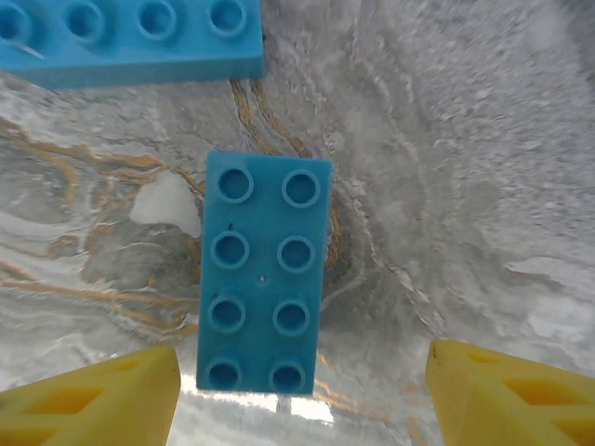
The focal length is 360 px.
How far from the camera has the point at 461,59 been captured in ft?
0.360

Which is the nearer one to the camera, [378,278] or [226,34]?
[226,34]

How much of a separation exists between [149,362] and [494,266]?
0.105 meters

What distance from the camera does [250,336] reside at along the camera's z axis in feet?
0.298

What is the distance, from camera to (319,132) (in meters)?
0.109

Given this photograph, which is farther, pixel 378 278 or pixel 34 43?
pixel 378 278

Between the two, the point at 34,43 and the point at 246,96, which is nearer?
the point at 34,43

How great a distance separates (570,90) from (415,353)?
97 mm

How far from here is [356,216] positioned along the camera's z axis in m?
0.112

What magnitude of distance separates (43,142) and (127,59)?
0.136 ft

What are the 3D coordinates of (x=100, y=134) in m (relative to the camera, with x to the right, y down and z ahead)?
(-0.058, -0.026, 0.105)

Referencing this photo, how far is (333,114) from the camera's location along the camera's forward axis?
10.9 centimetres

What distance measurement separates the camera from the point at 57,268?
108mm

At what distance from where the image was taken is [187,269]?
11.1cm

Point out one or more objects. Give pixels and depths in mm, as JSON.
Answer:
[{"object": "blue brick", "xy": [265, 274], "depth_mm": 90}, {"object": "marbled table cover", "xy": [483, 167], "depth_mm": 113}]

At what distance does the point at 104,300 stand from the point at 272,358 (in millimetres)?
57

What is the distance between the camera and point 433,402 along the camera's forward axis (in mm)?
91

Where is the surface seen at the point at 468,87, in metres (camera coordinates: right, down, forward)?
(0.052, -0.042, 0.111)
